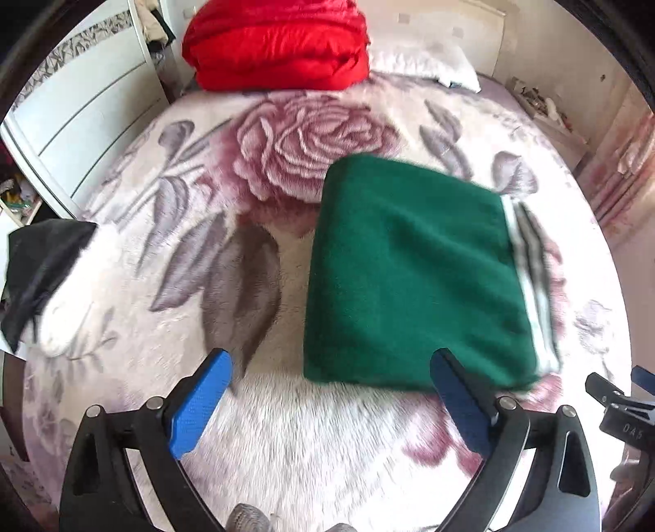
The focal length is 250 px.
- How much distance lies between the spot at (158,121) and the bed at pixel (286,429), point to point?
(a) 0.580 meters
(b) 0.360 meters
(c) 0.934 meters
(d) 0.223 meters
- c
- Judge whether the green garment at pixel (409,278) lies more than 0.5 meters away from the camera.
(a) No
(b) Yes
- a
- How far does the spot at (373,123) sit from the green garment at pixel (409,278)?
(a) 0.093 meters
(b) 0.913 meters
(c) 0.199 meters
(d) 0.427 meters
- d
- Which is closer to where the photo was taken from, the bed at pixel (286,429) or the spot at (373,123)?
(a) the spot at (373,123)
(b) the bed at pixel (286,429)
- b
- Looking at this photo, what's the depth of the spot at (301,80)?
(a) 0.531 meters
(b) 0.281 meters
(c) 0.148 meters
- a
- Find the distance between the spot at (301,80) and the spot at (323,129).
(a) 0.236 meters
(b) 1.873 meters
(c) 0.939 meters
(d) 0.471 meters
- a
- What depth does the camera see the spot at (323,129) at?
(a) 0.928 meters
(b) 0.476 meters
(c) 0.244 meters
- b
